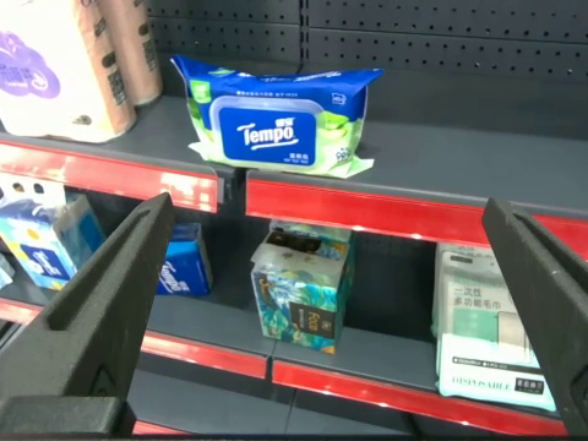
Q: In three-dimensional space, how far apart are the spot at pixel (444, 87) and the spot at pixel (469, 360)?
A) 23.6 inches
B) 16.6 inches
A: B) 16.6 inches
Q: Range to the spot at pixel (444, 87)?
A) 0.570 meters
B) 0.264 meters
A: A) 0.570 meters
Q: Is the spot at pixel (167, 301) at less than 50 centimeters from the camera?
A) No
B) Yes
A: A) No
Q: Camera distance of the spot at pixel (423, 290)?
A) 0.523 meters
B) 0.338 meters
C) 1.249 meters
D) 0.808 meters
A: D) 0.808 meters
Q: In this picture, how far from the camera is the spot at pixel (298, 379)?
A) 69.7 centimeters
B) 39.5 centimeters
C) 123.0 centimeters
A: A) 69.7 centimeters
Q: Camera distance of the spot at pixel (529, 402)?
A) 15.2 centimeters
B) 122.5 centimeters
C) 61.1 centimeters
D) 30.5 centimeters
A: C) 61.1 centimeters
